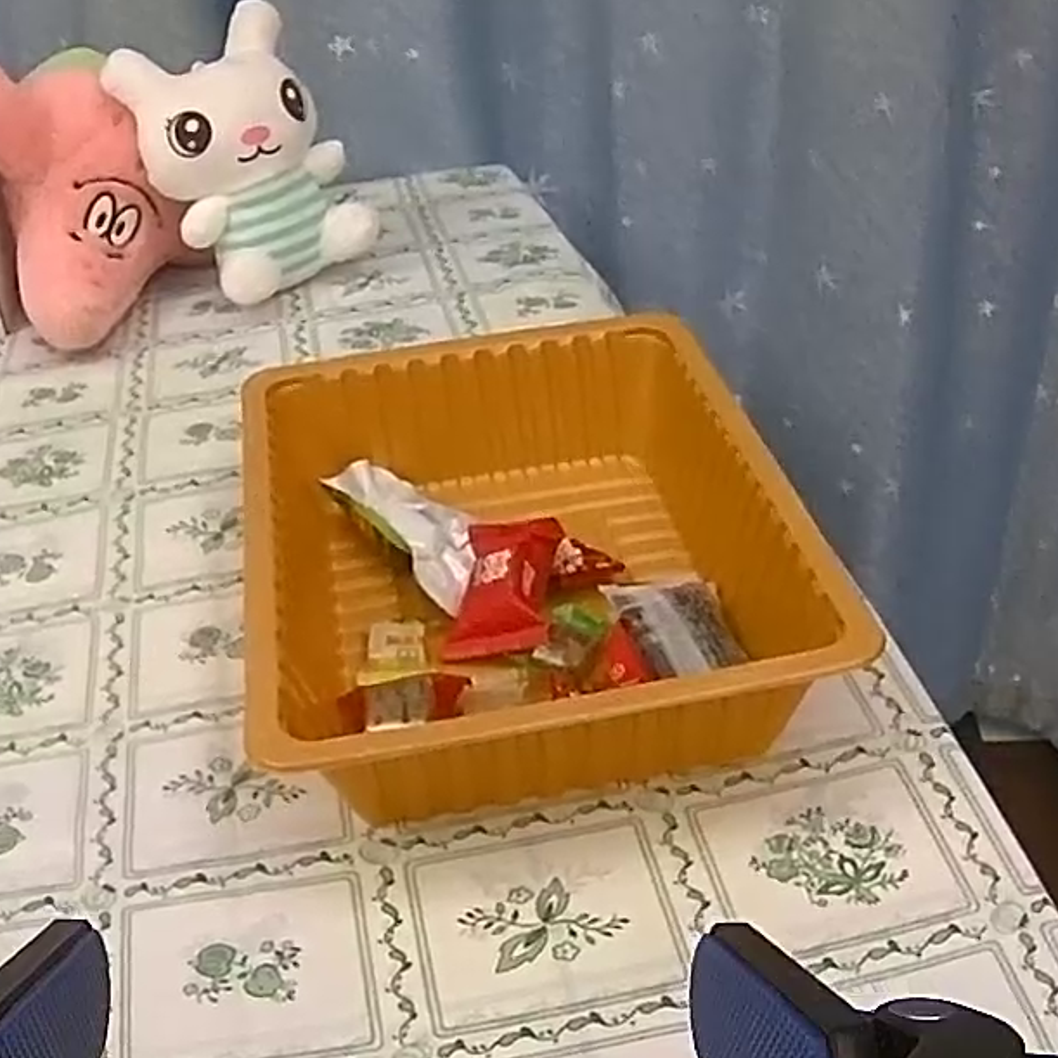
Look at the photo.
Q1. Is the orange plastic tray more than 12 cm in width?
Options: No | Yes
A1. Yes

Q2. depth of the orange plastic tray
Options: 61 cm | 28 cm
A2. 61 cm

